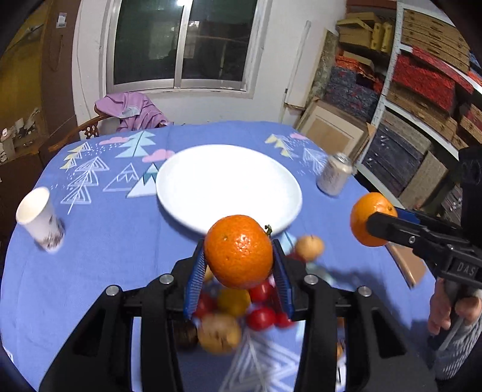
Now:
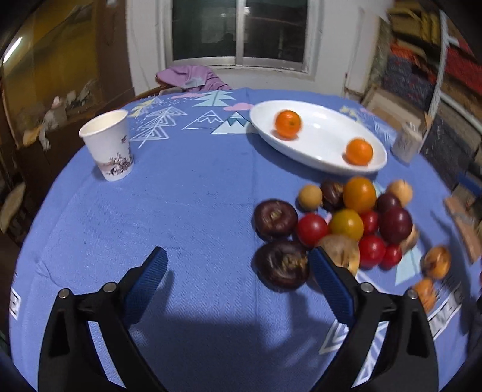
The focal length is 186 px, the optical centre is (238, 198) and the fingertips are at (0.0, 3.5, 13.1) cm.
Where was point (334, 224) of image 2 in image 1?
[220, 303]
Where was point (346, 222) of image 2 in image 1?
[229, 302]
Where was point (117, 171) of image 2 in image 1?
[52, 246]
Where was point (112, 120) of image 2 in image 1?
[38, 208]
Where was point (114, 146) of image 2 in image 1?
[44, 227]
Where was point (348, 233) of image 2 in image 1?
[231, 311]
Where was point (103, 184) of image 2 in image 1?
[45, 255]
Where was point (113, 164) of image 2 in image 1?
[48, 241]
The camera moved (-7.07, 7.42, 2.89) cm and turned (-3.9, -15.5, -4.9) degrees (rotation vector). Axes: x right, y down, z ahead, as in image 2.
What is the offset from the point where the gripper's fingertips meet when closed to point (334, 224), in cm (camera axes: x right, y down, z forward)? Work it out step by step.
Same point in image 1: (220, 303)
Lens distortion: too large to triangulate
Estimated depth ≈ 15.4 cm
Right of the camera ≈ 8.9 cm
Down from the camera ≈ 2.4 cm
Offset = (right, down, depth) - fingertips = (8.9, 2.4, 15.4) - (0.0, 3.5, 13.1) = (8.9, -1.1, 2.3) cm
Between the fingers? no
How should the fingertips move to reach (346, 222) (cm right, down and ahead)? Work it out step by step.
Same point in image 1: (229, 302)
Lens distortion: too large to triangulate
Estimated depth ≈ 14.7 cm
Right of the camera ≈ 9.8 cm
Down from the camera ≈ 2.1 cm
Offset = (right, down, depth) - fingertips = (9.8, 2.1, 14.7) - (0.0, 3.5, 13.1) = (9.8, -1.4, 1.6) cm
Between the fingers? no
